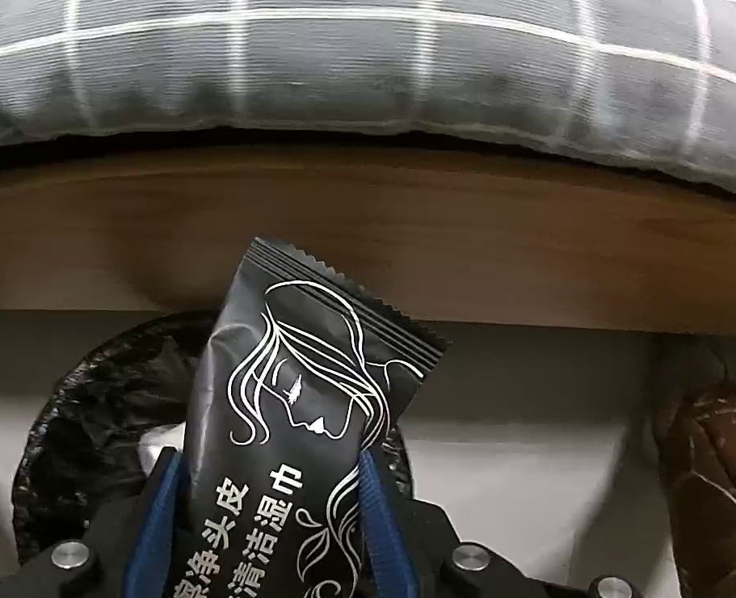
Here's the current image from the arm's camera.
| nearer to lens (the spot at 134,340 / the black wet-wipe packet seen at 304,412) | black wet-wipe packet seen at 304,412 |
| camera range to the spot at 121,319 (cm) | 57.8 |
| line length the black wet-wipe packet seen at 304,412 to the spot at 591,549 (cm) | 57.5 |
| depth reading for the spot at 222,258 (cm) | 26.2 |
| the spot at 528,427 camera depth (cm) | 56.8 |
